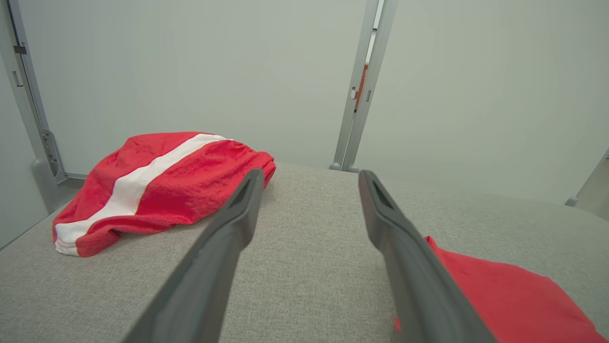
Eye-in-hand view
> how much further back is the spot at <325, 125> compared to the spot at <361, 24>
I need it in metres. Number only.
0.133
> Compute the depth of the spot at <429, 87> in camera coordinates. I need it in metres. Number only.
0.723
> In this picture, how far from the camera is the spot at <55, 120>? I need it in metres. Number only.
0.748
> Given the spot at <414, 114> and the spot at <238, 223>, return the one farther from the camera.
spot at <414, 114>
> Tell me how far into the scene the spot at <109, 98> sits, measured from the camera. I need it in metres. Number only.
0.725
> So how far is the spot at <325, 125> from the spot at <238, 223>? I need it in metres. Number only.
0.732
